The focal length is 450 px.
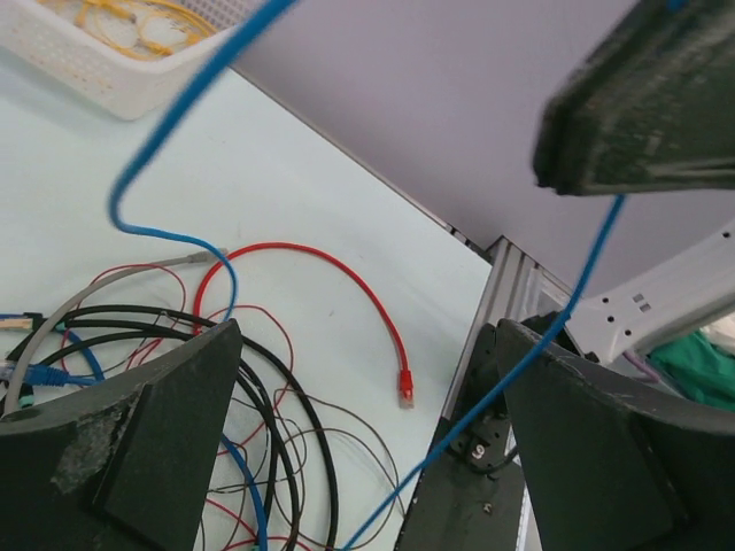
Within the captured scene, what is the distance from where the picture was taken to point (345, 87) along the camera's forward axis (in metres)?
0.72

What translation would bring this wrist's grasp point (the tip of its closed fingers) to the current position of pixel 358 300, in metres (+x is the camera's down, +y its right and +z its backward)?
(0.008, -0.013, -0.387)

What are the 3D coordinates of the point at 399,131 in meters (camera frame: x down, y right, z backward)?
(-0.239, 0.045, -0.726)

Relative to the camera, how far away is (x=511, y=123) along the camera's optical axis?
0.65 meters

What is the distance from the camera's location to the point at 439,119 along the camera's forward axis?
690 mm

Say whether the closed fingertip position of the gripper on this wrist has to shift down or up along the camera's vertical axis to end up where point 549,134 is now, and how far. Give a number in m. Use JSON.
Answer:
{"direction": "up", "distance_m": 0.042}

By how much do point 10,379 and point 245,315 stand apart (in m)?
0.19

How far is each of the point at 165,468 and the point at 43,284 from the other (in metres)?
0.37

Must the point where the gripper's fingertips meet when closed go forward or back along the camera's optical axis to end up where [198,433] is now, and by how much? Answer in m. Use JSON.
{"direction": "back", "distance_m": 0.035}

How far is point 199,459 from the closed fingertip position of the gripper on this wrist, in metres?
0.06

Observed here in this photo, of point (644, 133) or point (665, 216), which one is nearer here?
point (644, 133)

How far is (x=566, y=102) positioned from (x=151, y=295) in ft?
1.38

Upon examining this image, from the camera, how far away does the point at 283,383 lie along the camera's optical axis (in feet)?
1.41

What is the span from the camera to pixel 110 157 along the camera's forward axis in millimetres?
481

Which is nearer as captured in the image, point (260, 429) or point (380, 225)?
point (260, 429)

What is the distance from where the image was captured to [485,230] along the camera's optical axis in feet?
2.54

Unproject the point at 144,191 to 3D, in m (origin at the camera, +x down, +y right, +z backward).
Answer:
(-0.094, -0.244, -0.477)

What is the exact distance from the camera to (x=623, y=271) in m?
0.72

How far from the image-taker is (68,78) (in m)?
0.49

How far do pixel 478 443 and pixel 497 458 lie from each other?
2.9cm

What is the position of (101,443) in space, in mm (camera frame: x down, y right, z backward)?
(27, -45, -74)

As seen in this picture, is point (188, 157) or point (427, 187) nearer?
point (188, 157)

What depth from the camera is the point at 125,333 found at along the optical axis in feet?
1.21

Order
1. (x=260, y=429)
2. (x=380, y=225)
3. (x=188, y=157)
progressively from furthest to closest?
(x=380, y=225) > (x=188, y=157) > (x=260, y=429)

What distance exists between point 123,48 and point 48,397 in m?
0.46

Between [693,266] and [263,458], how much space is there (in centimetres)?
40.7

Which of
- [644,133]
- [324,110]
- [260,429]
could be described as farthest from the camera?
[324,110]
